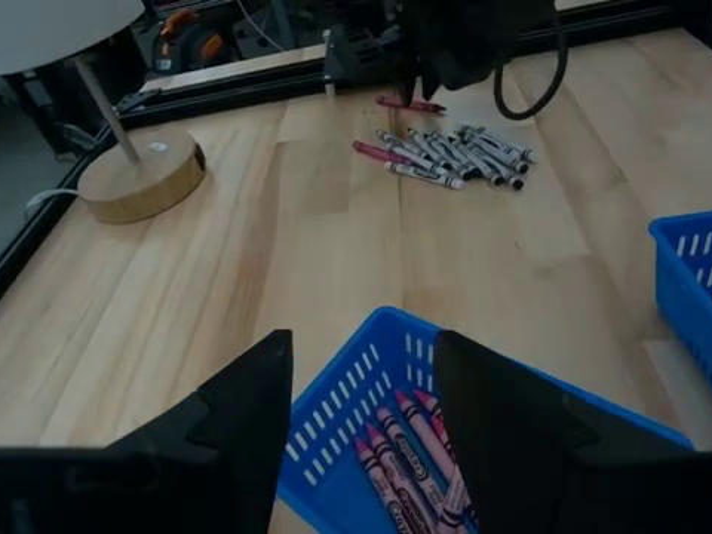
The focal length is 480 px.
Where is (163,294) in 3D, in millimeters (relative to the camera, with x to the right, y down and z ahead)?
(-165, 24, 402)

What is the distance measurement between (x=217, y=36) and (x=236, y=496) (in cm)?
240.5

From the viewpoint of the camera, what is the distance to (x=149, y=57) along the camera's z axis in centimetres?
278.5

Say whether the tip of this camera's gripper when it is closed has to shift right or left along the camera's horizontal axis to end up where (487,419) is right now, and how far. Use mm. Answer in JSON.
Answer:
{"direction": "right", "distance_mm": 18}

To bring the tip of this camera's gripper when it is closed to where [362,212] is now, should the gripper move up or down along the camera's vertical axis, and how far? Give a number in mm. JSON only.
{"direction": "up", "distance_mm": 68}

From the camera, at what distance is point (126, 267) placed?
0.440 metres

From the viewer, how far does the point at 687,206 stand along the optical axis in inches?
14.35

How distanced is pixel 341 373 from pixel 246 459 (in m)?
0.191

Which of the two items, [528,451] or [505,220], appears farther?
[505,220]

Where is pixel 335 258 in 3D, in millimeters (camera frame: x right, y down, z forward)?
(-17, -7, 395)

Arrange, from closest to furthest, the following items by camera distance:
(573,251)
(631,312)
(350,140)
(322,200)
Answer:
1. (631,312)
2. (573,251)
3. (322,200)
4. (350,140)

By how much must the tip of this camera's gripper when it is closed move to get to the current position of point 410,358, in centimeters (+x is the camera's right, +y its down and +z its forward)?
(2.7, 3.2, 16.5)

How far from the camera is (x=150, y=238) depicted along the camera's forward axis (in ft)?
1.535

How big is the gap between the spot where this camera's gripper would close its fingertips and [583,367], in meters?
0.222

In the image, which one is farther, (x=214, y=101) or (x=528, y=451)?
(x=214, y=101)

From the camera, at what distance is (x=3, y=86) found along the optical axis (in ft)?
10.995

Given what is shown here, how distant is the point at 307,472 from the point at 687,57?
567 mm

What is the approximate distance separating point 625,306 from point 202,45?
215.9 centimetres

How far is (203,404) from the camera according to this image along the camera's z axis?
0.222 feet

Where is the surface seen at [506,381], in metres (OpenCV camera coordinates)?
(0.024, 0.019, 0.080)

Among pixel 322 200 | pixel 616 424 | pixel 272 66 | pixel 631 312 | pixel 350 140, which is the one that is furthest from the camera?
pixel 272 66

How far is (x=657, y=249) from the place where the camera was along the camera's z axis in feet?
0.911

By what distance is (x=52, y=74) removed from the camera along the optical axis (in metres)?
2.449

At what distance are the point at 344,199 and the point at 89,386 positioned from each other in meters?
0.264

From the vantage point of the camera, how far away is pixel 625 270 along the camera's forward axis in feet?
1.090

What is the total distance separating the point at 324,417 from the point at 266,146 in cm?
39.1

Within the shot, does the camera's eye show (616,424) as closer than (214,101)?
Yes
